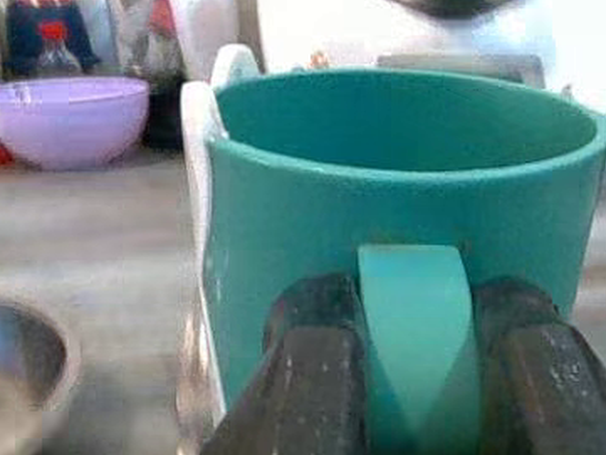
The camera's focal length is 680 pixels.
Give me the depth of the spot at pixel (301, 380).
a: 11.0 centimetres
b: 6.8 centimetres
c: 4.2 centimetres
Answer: b
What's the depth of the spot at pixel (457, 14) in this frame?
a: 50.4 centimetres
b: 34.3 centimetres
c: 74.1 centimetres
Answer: a
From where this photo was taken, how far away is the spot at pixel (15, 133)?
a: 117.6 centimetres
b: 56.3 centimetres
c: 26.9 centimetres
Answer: b
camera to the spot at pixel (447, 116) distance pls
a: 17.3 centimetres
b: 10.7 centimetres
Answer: a
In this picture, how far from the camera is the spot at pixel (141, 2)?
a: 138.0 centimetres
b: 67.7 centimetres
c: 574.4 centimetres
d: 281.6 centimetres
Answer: b
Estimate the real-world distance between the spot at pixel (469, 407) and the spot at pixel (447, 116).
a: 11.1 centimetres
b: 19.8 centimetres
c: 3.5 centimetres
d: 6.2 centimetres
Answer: a
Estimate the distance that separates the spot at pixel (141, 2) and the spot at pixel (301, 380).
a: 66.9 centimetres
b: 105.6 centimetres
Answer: a
